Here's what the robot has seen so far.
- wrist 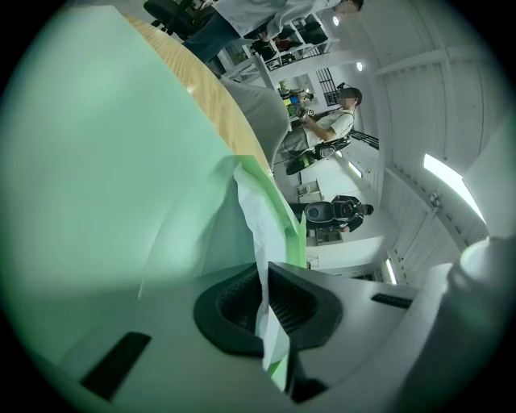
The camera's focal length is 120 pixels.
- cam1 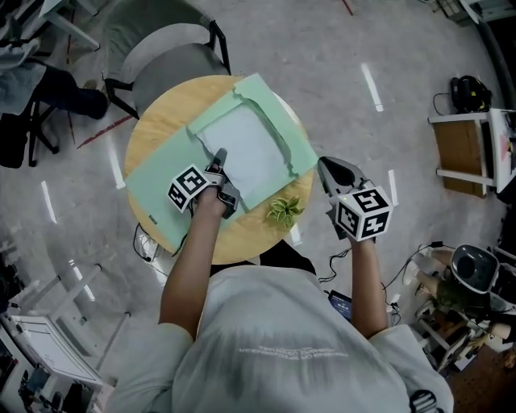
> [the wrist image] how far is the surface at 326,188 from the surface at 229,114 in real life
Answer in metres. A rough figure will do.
4.7
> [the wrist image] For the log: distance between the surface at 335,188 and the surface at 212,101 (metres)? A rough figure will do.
4.8
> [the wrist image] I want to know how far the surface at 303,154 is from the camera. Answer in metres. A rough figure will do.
1.3
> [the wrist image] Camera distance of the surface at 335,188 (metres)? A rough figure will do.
4.0
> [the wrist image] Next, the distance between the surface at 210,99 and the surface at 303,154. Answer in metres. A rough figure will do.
1.3
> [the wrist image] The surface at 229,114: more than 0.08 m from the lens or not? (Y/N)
Y.
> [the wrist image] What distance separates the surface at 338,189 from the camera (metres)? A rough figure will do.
3.9
